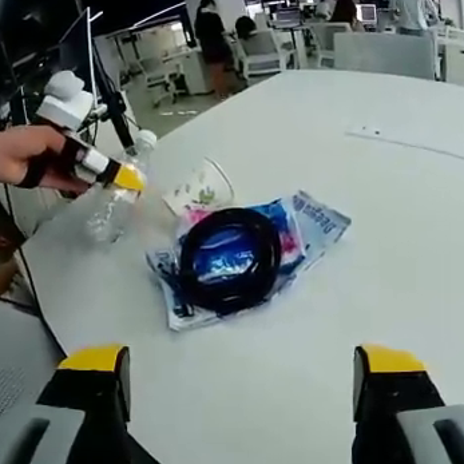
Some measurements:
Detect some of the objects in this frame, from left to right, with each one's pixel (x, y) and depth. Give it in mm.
computer monitor: [79, 54], 503 mm
white office chair: [159, 75], 4058 mm
white paper cup: [209, 186], 357 mm
black coiled cable: [252, 288], 260 mm
white office chair: [260, 54], 2537 mm
computer monitor: [285, 18], 2815 mm
white office chair: [324, 34], 2012 mm
computer monitor: [367, 14], 2259 mm
white office chair: [412, 56], 802 mm

